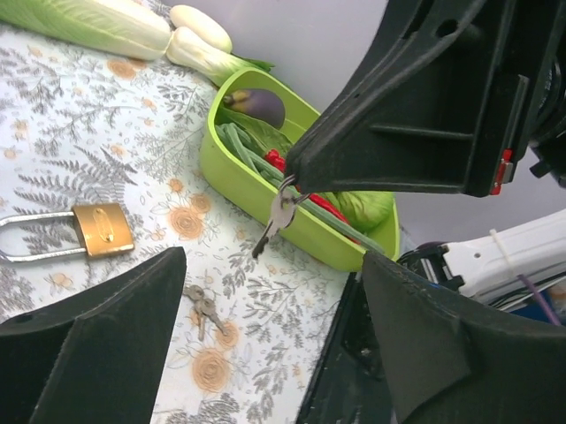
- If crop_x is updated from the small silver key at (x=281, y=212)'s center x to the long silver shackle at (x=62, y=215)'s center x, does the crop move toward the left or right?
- left
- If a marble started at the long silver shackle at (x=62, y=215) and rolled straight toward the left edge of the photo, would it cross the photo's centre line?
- no
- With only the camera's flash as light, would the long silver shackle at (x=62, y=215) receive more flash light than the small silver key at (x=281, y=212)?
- no
